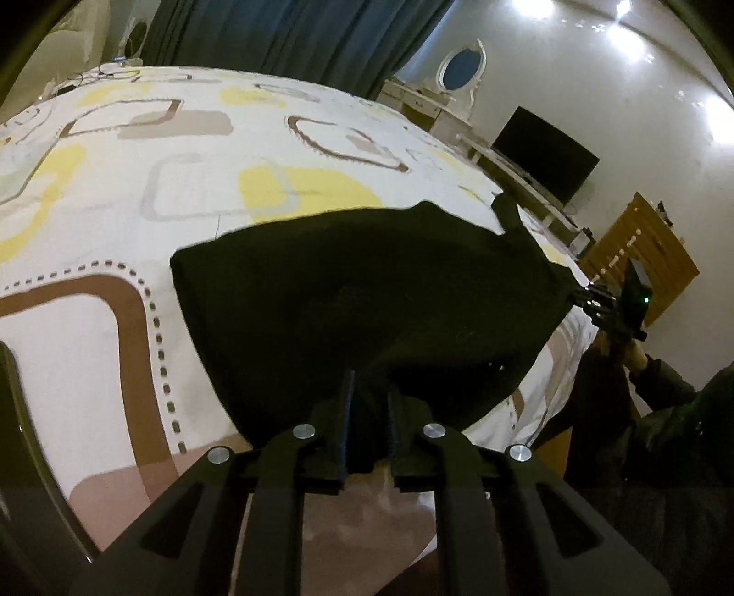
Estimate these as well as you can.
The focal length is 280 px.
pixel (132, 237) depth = 145 mm
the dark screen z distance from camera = 1600 mm
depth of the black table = black table not found
